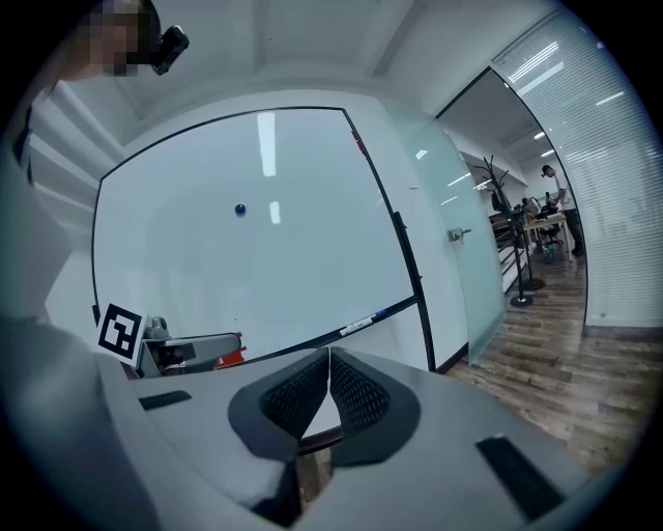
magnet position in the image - <240, 211>
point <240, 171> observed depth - 410 mm
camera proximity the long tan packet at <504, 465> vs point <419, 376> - not found
